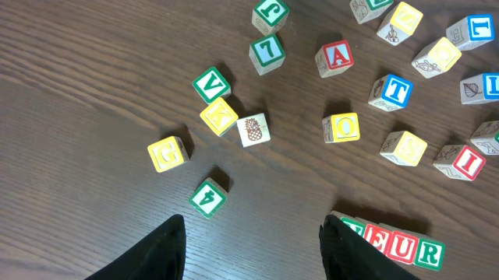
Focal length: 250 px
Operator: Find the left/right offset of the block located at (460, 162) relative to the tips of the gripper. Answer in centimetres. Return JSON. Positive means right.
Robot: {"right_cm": 23.2}
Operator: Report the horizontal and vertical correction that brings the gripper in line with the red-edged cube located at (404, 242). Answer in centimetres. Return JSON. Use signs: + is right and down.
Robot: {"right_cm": 16.6, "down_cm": 14.6}
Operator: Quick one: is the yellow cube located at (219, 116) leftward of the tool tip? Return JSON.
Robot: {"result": true}
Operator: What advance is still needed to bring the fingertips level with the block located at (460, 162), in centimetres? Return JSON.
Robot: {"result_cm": 16.8}
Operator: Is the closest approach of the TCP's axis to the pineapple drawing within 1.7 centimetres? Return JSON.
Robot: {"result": false}
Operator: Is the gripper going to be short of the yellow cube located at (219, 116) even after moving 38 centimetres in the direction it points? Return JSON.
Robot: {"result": false}
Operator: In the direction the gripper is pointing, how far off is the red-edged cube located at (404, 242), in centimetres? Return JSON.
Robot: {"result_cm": 12.4}
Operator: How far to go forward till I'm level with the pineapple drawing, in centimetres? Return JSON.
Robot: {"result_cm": 17.4}
